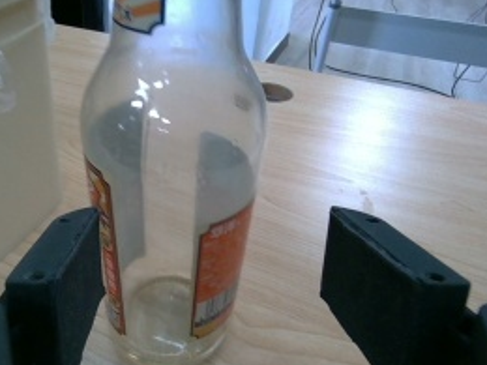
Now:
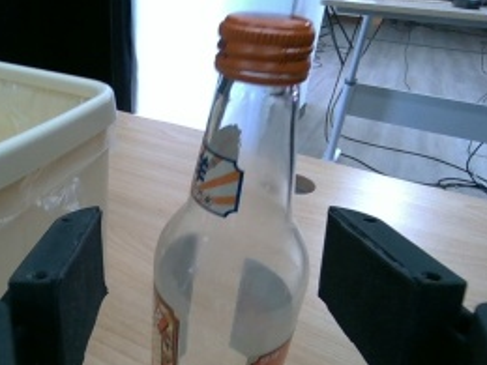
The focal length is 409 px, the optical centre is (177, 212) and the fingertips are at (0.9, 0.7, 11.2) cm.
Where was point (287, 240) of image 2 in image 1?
[234, 74]
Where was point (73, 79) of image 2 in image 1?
out of view
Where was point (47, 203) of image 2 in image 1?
out of view
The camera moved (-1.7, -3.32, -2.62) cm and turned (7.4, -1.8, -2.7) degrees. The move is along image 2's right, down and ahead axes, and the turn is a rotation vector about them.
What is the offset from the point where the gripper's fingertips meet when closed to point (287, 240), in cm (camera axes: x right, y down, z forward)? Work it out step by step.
In image 1: (234, 74)
Lens distortion: small
Corrected for the turn = (234, 74) rotated by (-7.4, 1.8, 2.7) degrees = (250, 133)
Parallax in y = 133 - 240 = -107 px
Pixels from centre = 133 - 212 = -79 px
Depth = (focal length * move down - pixels from centre * move ahead) / parallax = (409 * (-3.32) - (-79) * (-2.62)) / (-107) = (-1357.88 - 206.98) / (-107) = -1564.86 / (-107) = 14.6 cm
Right of the camera = (x - centre x) * depth / focal length = (287 - 177) * 14.6 / 409 = 3.9 cm
Down from the camera = (y - centre y) * depth / focal length = (240 - 212) * 14.6 / 409 = 1.0 cm
From the fingertips = (right, down, depth) - fingertips = (3.9, 1.0, 14.6) - (0.9, 0.7, 11.2) = (3.0, 0.3, 3.4) cm
Between the fingers? no
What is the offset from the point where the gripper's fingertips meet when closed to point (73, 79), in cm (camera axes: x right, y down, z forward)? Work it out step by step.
In image 1: out of view, so can't triangulate
Depth ~ 25.8 cm
Right of the camera = (x - centre x) * depth / focal length = (73 - 177) * 25.8 / 409 = -6.6 cm
Down from the camera = (y - centre y) * depth / focal length = (79 - 212) * 25.8 / 409 = -8.4 cm
From the fingertips = (right, down, depth) - fingertips = (-6.6, -8.4, 25.8) - (0.9, 0.7, 11.2) = (-7.5, -9.1, 14.6) cm
Between the fingers? no
